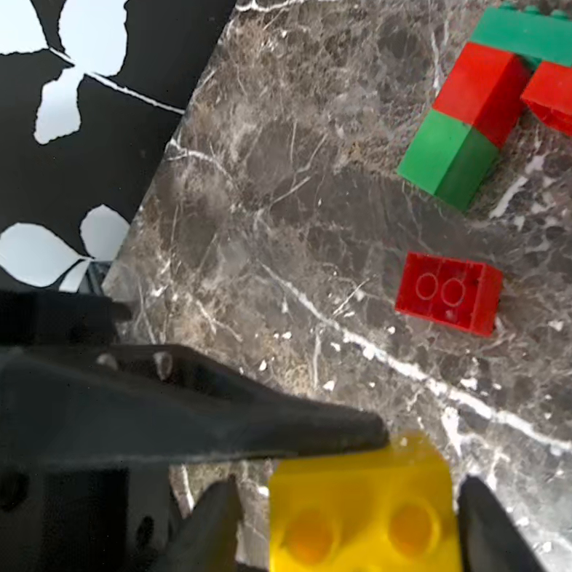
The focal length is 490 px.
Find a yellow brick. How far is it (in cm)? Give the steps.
Location: (366, 545)
Edge pixels: (270, 548), (457, 539)
Apparent span = √((457 - 270)² + (548 - 539)²) = 187 px
Actual span ≈ 3.1 cm
Depth = focal length · actual span / apparent span = 490 · 3.1 / 187 = 8.1 cm
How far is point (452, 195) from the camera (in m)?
0.265
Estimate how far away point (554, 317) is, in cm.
22.8
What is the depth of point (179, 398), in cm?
10.0
